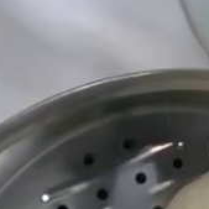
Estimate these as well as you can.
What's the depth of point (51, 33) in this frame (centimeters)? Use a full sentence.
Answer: From the viewpoint of this photo, point (51, 33) is 42.7 centimeters away.
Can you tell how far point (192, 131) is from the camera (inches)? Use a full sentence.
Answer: From the viewpoint of this photo, point (192, 131) is 9.8 inches away.
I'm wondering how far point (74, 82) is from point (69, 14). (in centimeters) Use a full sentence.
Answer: The distance separating point (69, 14) and point (74, 82) is roughly 6.7 centimeters.
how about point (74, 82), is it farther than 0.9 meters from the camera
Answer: no
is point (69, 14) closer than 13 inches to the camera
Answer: no
